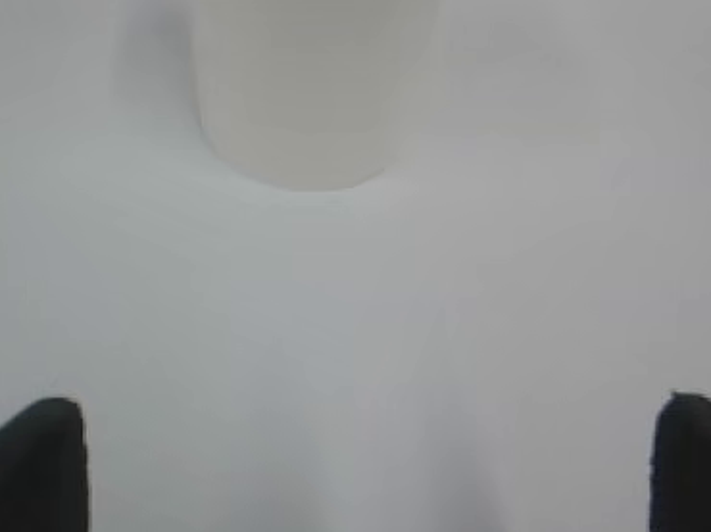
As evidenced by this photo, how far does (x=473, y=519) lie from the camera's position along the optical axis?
171 mm

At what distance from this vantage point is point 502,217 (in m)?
0.230

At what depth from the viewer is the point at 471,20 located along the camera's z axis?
29.5cm

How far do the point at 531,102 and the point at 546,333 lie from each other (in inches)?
3.43

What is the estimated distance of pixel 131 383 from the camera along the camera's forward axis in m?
0.181

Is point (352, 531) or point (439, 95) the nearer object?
point (352, 531)

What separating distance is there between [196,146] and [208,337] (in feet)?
0.199

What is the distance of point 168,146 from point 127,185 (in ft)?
0.055

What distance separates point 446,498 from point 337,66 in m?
0.090

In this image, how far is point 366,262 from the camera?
8.36 inches

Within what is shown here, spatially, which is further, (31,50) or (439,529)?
(31,50)

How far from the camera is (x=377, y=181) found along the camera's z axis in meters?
0.233

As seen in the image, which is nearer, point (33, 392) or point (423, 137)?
point (33, 392)

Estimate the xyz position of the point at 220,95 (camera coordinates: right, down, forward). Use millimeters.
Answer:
(-31, -39, 213)

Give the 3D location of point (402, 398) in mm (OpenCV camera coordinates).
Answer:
(9, 26, 187)

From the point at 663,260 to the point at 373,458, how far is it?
0.094 m

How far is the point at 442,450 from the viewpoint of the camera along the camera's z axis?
0.180 metres

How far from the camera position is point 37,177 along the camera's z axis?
217 millimetres

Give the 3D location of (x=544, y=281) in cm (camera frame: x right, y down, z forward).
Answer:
(4.3, 0.3, 21.6)

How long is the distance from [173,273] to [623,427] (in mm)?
97

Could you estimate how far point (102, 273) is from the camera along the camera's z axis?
199 mm
